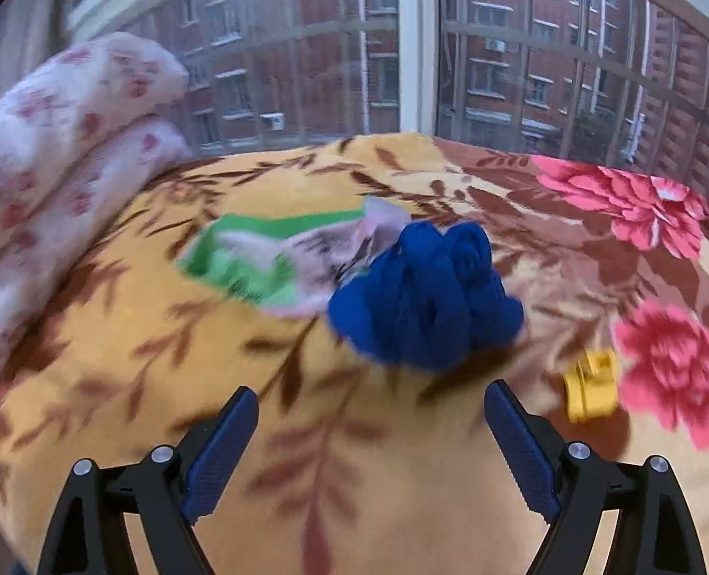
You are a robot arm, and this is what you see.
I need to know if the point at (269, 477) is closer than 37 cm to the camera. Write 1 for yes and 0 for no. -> 1
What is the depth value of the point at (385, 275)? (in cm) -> 18 cm
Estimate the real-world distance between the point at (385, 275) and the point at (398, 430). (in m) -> 0.10 m
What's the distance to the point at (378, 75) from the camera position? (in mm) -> 499 mm
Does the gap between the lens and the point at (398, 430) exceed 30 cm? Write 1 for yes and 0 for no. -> 0
